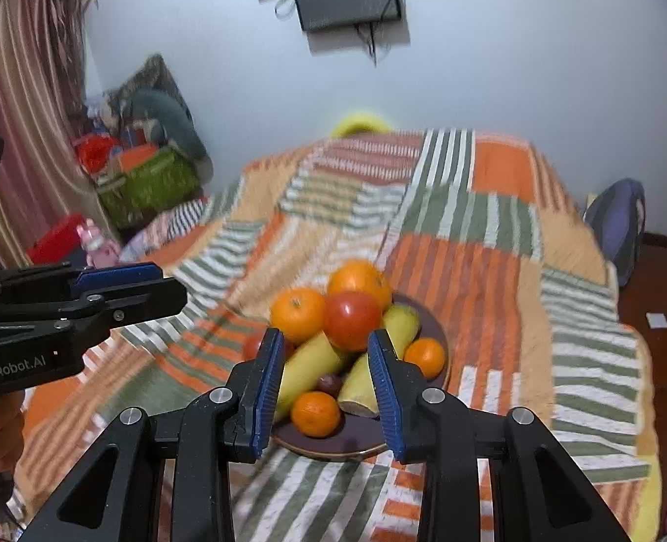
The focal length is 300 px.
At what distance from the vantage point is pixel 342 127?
48.10 inches

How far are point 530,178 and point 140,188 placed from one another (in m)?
1.542

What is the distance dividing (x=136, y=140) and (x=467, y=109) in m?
1.580

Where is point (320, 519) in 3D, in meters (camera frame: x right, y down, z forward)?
(-0.008, 0.181, 0.166)

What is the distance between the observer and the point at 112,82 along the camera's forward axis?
129.2 cm

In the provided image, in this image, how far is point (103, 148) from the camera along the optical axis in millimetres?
1214

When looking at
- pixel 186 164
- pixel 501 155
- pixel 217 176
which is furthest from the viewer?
pixel 217 176

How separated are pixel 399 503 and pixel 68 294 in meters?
0.255

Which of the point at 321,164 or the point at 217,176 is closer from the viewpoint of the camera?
the point at 321,164

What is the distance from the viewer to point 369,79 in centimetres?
106.0

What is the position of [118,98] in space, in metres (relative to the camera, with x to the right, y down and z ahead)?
(-1.190, -0.959, 1.160)

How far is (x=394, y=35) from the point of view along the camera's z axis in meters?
0.900

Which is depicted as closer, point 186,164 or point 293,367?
point 293,367

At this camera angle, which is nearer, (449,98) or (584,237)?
(584,237)

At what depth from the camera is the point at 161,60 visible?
111.8 cm

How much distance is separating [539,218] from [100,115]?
6.691 ft

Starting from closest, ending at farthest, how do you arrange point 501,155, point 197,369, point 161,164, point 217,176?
point 197,369 → point 501,155 → point 161,164 → point 217,176

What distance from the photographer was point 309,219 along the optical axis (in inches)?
18.57

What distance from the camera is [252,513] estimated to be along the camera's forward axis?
17.3cm

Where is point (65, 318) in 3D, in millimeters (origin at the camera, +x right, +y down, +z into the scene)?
(-102, 19, 81)

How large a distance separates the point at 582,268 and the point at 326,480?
406 mm

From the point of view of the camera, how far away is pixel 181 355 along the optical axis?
1.069 ft

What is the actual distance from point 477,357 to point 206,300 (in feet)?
1.151
